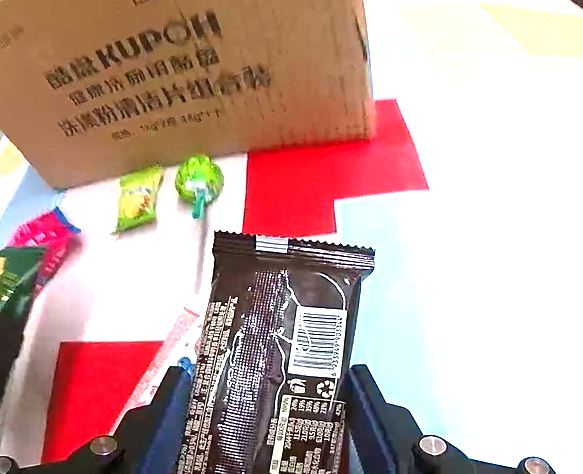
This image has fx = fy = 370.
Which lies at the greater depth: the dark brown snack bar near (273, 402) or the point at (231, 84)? The point at (231, 84).
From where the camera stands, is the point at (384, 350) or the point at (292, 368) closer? The point at (292, 368).
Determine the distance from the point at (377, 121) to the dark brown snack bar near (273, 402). 172 mm.
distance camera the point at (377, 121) 216 mm.
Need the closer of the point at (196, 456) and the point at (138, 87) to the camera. The point at (196, 456).
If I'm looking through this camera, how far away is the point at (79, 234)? 214 mm.
